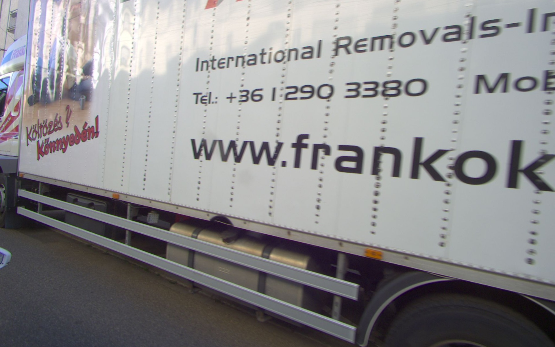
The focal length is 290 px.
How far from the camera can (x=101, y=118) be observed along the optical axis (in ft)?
11.3

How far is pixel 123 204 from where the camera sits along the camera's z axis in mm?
3536

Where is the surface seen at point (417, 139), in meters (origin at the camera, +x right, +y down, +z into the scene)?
(0.87, -0.25, 1.79)

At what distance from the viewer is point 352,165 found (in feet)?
6.57

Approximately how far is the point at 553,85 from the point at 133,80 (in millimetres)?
3484

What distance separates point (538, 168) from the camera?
146cm

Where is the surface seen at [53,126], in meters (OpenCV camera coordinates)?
(-3.19, -0.75, 4.05)

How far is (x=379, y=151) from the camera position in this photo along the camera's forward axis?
1.87 m

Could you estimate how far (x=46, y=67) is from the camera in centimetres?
416

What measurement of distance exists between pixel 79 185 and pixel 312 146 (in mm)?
3252

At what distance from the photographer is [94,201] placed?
145 inches

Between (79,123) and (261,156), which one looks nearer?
(261,156)

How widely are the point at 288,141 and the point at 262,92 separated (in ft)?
1.54

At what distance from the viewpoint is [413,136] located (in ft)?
5.88

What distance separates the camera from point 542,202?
4.91ft

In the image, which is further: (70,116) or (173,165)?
(70,116)

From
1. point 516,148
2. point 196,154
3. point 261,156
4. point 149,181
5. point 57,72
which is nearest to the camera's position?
point 516,148

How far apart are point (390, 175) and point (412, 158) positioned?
17 centimetres

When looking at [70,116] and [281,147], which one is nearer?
[281,147]

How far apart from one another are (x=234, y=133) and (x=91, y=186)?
2.26 meters

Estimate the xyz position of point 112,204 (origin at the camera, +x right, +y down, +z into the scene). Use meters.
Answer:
(-2.06, 0.27, 3.54)

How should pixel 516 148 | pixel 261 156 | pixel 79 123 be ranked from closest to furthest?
pixel 516 148 < pixel 261 156 < pixel 79 123

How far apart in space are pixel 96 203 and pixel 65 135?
43.9 inches
